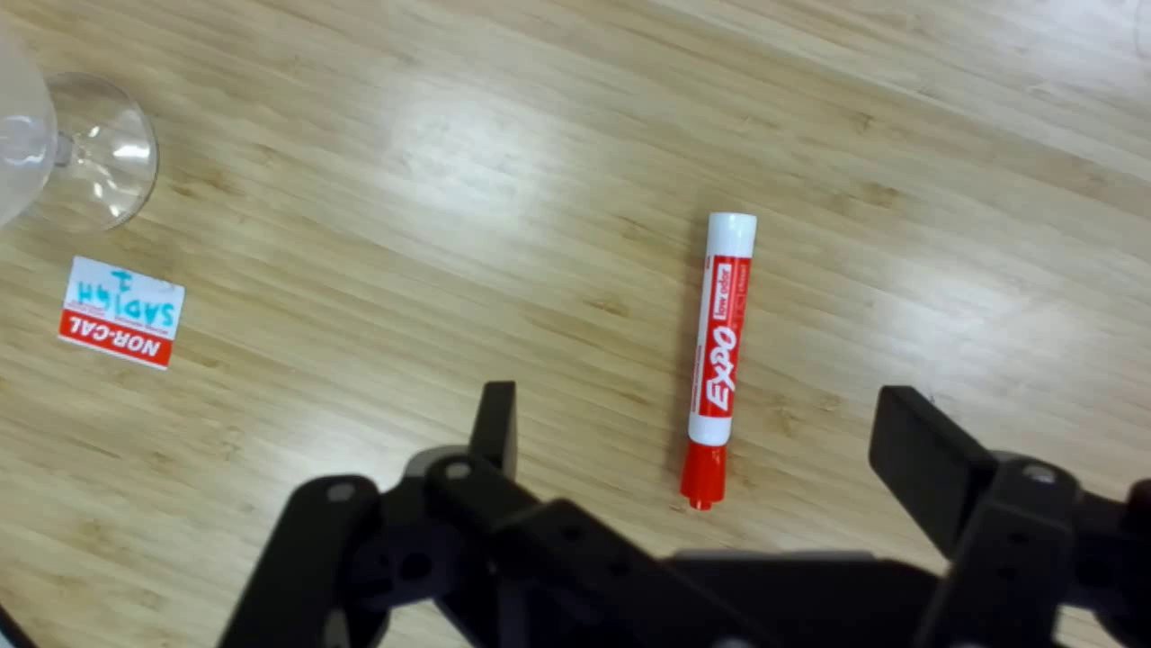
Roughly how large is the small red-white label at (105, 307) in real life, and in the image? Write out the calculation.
True size ≈ 5.1 cm
Edge pixels: (65, 296), (176, 329)
Apparent size = √((176 - 65)² + (329 - 296)²) = 116 px
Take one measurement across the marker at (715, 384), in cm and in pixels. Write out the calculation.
True size ≈ 12.2 cm
Edge pixels: (702, 510), (733, 213)
Apparent size = √((733 - 702)² + (510 - 213)²) = 299 px
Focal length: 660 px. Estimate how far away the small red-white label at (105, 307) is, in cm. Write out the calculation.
Depth = focal length × true size / apparent size = 660 × 5.1 / 116 = 29.0 cm
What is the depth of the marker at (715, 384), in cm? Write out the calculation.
Depth = focal length × true size / apparent size = 660 × 12.2 / 299 = 26.9 cm
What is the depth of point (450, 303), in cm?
28.1
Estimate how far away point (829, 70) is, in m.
0.266
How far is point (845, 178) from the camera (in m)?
0.270
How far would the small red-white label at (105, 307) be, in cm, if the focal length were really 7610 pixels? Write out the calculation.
Depth = focal length × true size / apparent size = 7610 × 5.1 / 116 = 334.6 cm
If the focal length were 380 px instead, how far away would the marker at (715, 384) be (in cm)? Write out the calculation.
Depth = focal length × true size / apparent size = 380 × 12.2 / 299 = 15.5 cm
